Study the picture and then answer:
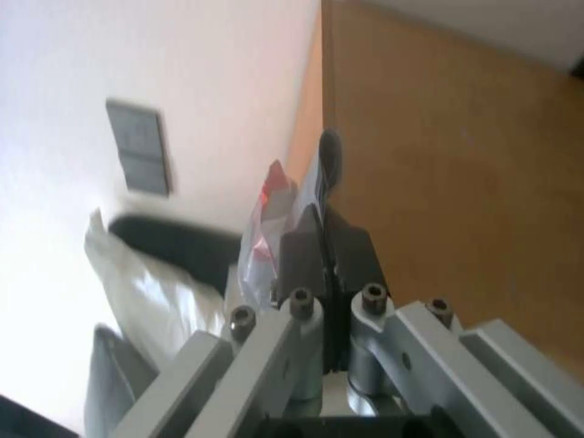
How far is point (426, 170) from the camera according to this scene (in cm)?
26.5

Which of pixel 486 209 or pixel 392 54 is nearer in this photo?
pixel 486 209

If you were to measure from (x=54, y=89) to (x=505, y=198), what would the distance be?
66.4 cm

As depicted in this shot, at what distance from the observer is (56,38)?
0.44 m

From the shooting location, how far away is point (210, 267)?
2.407 ft

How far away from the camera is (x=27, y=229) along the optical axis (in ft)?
2.50

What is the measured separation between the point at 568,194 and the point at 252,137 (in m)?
0.44

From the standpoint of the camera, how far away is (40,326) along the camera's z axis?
1.11m

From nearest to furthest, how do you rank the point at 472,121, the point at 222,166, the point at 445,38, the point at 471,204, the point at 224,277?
the point at 471,204
the point at 472,121
the point at 445,38
the point at 222,166
the point at 224,277

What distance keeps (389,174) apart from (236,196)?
0.44m

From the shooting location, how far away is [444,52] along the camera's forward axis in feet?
1.22

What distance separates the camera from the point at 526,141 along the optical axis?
322 millimetres

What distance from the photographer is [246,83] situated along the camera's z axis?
47.0cm

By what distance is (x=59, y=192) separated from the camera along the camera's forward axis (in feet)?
2.18

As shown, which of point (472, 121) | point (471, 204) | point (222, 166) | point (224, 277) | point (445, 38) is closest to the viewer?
point (471, 204)

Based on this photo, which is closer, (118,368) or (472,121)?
(472,121)

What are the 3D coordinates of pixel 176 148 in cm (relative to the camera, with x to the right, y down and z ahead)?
(-22.4, -9.9, 56.5)

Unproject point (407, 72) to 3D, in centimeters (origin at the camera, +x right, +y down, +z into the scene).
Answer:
(13.0, -12.3, 33.1)

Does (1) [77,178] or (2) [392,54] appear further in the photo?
(1) [77,178]

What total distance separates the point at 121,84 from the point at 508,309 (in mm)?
564

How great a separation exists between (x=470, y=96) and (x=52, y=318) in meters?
1.37

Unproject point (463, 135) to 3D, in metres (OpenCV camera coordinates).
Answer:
(0.176, -0.063, 0.301)

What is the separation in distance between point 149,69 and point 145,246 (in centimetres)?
36.1
